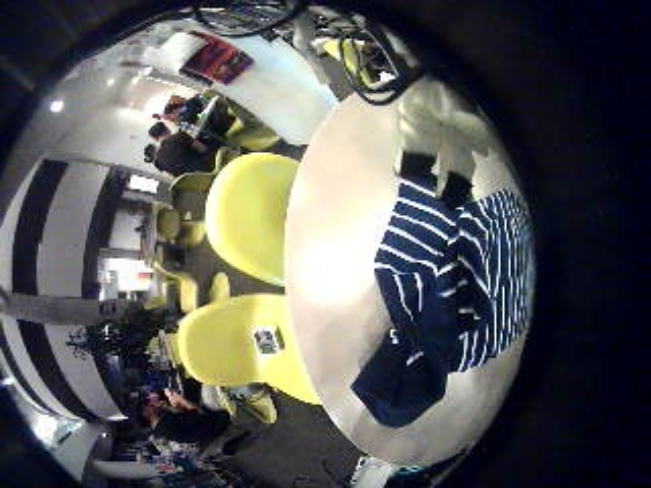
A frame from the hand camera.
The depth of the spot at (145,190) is 318 centimetres.
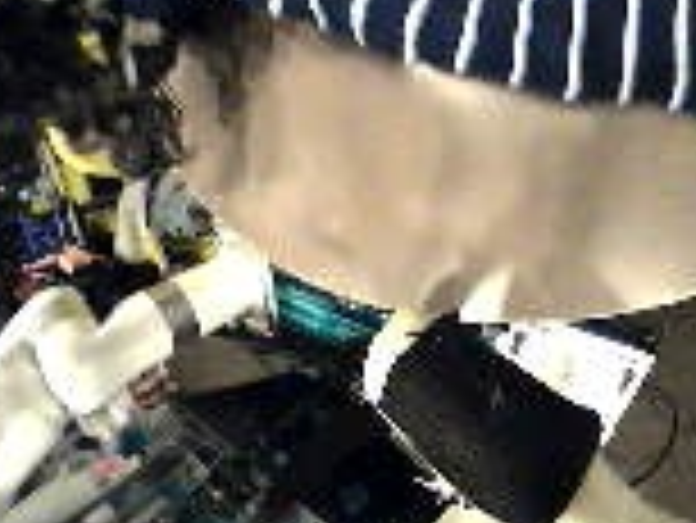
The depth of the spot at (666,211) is 15 centimetres.
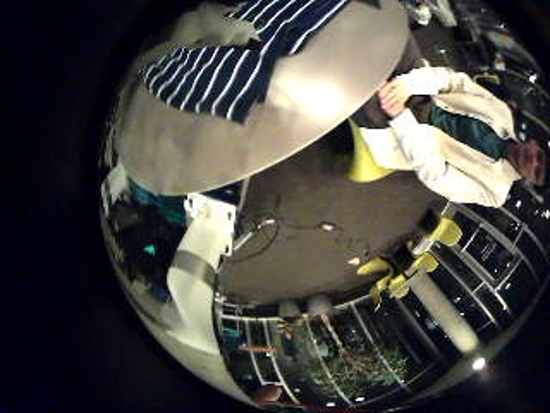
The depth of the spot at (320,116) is 19 centimetres.
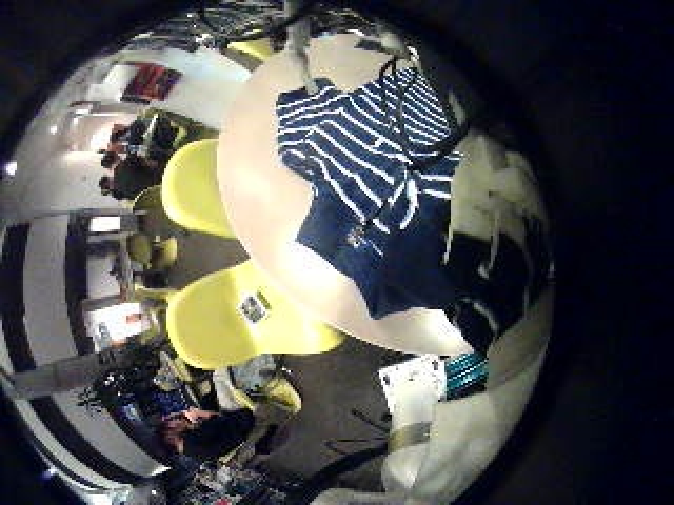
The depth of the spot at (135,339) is 240 centimetres.
